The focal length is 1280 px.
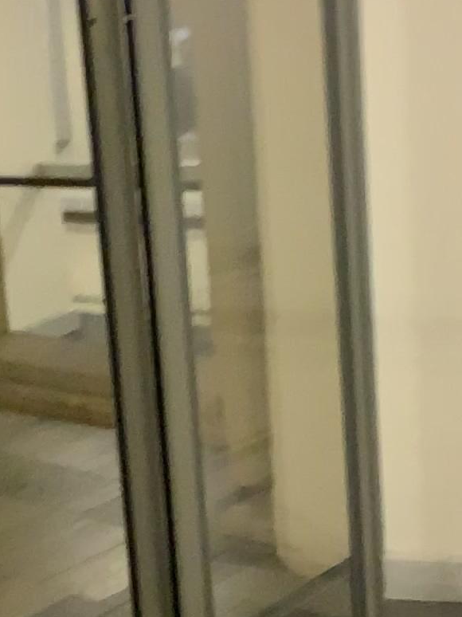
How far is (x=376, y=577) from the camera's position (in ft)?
9.28

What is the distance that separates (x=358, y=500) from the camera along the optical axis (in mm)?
2743

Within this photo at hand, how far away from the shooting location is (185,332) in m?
2.60

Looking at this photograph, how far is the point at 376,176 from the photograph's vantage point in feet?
9.19

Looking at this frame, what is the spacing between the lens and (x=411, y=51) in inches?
120

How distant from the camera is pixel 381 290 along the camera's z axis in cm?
309

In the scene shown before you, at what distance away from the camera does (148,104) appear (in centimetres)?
247

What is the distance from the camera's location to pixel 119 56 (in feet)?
8.23

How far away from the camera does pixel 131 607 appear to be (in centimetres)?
281

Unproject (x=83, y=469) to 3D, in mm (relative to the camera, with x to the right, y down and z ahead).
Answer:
(-541, 591, 4681)
